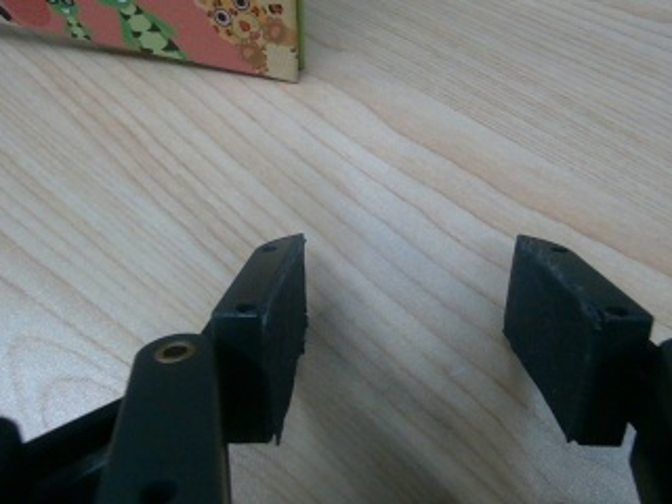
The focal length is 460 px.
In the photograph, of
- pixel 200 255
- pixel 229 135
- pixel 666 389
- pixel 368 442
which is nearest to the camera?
pixel 666 389

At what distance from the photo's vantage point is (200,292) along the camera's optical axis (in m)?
0.117

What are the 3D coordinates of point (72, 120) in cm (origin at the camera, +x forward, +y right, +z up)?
(15.2, -8.5, 4.2)

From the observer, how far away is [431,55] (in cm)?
15.9

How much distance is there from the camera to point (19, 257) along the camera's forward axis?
12.6 centimetres

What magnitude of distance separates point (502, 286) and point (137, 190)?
10.5 cm

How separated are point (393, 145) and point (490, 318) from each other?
0.060 metres

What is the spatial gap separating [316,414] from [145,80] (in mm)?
127

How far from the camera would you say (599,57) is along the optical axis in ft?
0.507

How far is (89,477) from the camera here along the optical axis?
6.3 cm

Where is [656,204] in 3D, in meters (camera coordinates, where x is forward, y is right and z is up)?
(0.122, 0.090, 0.013)

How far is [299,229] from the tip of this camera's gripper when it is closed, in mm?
31

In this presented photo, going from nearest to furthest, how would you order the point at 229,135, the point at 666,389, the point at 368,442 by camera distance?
the point at 666,389
the point at 368,442
the point at 229,135

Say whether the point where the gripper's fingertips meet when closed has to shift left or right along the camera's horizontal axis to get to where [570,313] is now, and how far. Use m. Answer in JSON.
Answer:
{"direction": "right", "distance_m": 0.022}

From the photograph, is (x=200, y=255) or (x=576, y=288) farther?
(x=200, y=255)

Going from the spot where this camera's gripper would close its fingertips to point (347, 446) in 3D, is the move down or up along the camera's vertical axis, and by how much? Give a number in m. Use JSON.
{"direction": "down", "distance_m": 0.035}

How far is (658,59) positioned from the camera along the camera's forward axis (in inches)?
6.00

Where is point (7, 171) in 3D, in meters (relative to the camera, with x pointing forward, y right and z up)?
(0.142, -0.098, 0.024)

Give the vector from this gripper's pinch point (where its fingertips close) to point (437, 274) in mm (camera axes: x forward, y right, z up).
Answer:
(4, 11, 1)

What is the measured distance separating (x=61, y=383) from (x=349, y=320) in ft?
0.222

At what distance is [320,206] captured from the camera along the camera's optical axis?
0.129m

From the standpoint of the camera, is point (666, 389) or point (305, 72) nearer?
point (666, 389)

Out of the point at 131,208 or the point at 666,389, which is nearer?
the point at 666,389

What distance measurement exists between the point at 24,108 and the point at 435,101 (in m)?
0.136

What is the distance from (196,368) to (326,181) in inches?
3.14

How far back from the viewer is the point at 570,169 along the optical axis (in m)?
0.130

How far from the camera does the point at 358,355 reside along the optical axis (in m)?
0.107
